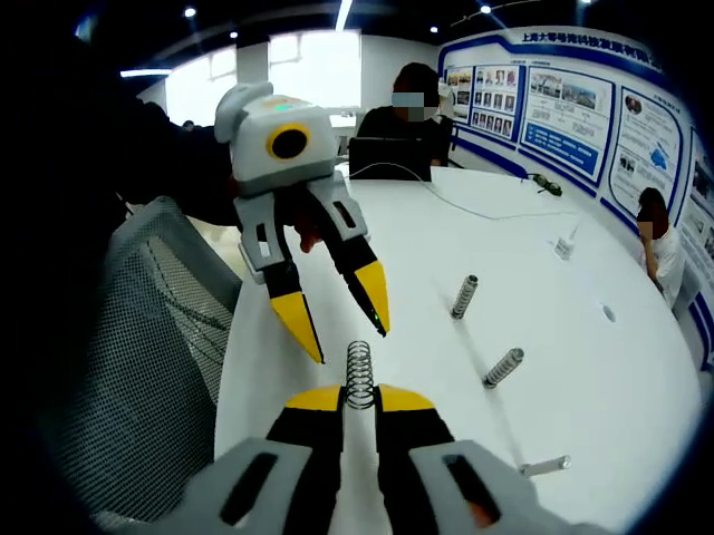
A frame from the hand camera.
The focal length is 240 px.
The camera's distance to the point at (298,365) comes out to 8 inches.
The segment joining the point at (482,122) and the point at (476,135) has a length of 10 inches.
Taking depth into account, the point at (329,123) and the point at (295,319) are 5 inches apart.
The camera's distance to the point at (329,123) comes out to 5 inches.
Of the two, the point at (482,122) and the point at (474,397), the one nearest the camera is the point at (474,397).
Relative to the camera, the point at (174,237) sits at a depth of 8 inches.
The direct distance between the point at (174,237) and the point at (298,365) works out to 8 inches.
